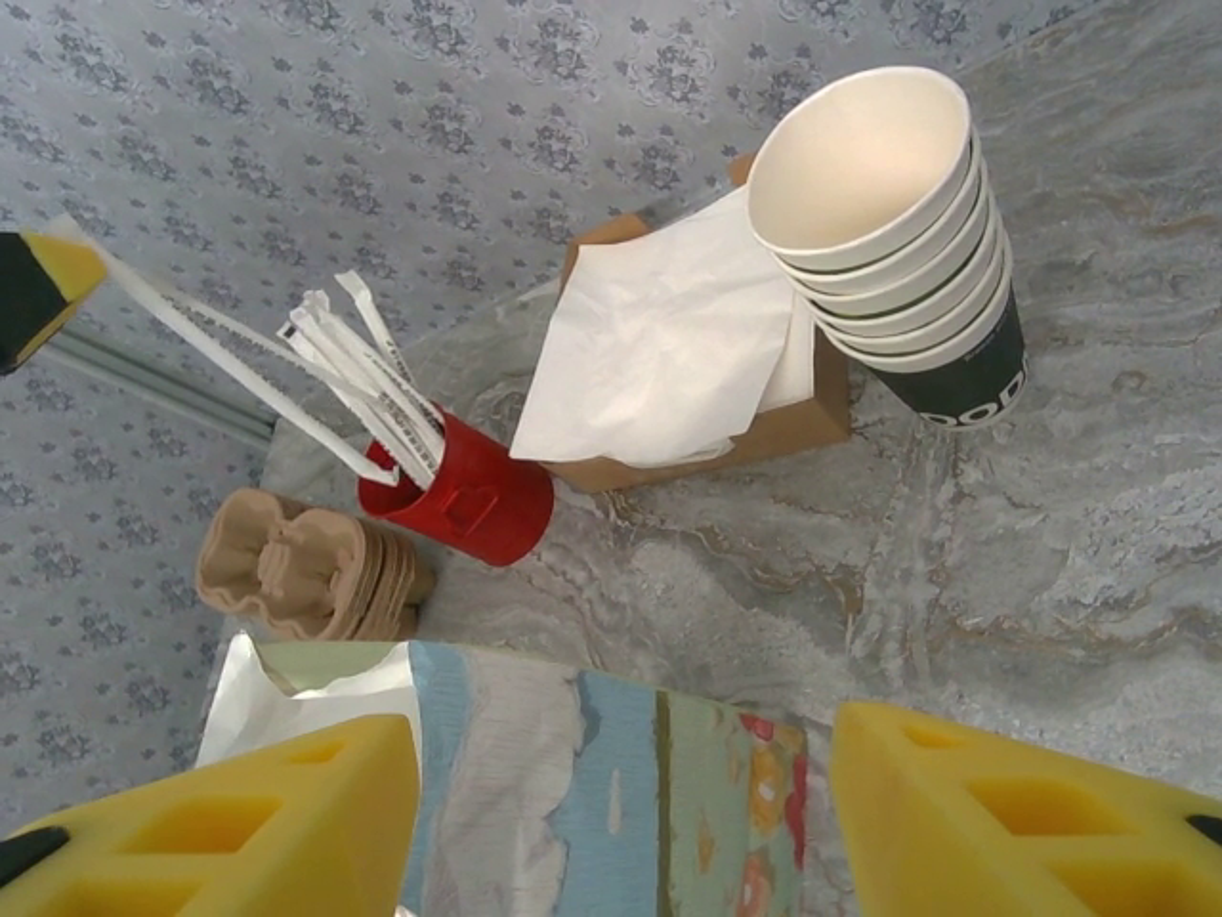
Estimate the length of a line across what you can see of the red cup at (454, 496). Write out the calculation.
True span ≈ 8.3 cm
Edge pixels: (434, 538), (485, 436)
Span in pixels = sqrt((485 - 434)^2 + (538 - 436)^2) = 114 px
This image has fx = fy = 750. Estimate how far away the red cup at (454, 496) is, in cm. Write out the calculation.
Depth = focal length * true span / span in pixels = 750 * 8.3 / 114 = 54.6 cm
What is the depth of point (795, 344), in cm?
45.4
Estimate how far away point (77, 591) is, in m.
0.788
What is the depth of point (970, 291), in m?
0.306
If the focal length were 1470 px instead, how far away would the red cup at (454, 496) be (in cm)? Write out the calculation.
Depth = focal length * true span / span in pixels = 1470 * 8.3 / 114 = 107.0 cm
